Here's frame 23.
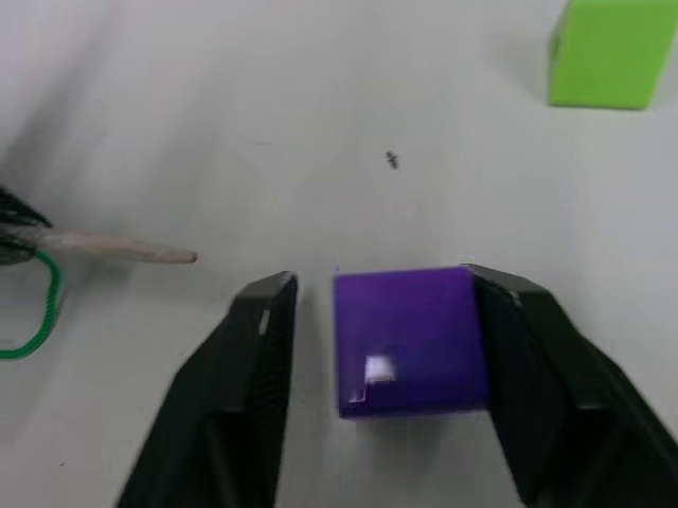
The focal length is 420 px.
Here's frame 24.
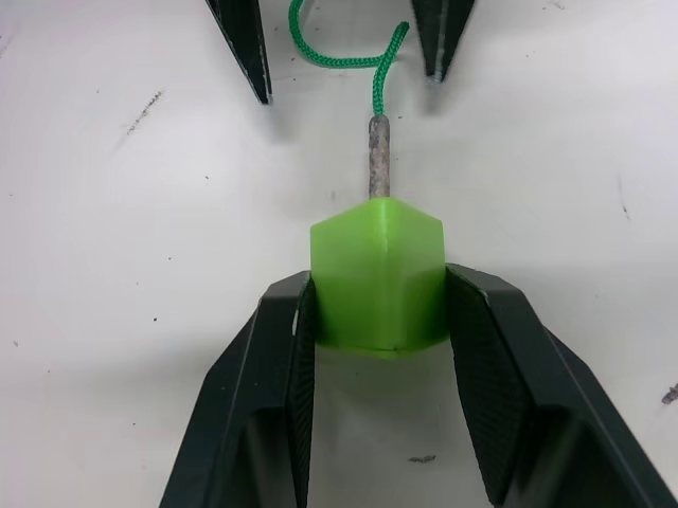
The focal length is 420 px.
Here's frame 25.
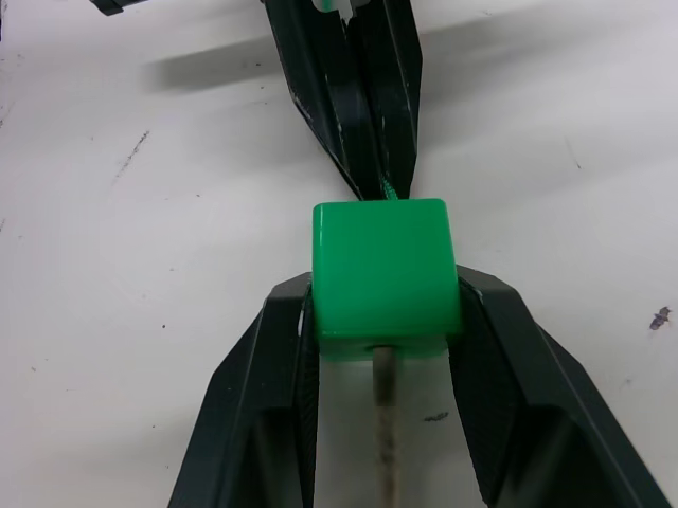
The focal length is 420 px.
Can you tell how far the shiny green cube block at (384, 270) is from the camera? 3.1 inches
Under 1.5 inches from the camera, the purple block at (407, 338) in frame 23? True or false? False
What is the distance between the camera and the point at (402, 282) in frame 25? 3.1 inches
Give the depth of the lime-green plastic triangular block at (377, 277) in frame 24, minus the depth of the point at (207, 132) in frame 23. -2.6 inches
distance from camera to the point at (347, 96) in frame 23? 5.7 inches
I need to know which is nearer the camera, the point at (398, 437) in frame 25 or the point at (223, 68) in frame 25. The point at (398, 437) in frame 25
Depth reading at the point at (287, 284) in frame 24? 3.4 inches
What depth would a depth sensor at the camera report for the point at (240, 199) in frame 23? 5.0 inches
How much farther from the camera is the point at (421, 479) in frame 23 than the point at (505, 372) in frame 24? 0.8 inches
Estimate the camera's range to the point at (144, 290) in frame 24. 4.0 inches
